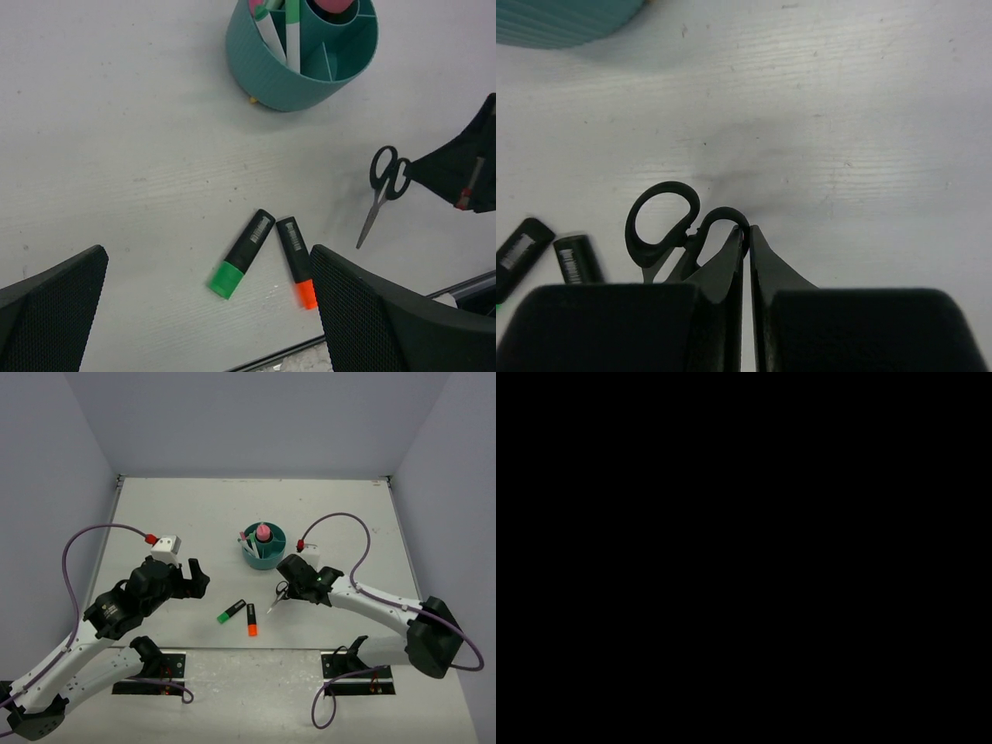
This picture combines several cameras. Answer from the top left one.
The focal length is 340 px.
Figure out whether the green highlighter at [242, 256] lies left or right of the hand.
right
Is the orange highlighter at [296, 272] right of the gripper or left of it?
right
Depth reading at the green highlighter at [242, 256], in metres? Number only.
0.359
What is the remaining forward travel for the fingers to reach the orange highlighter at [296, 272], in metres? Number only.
0.121
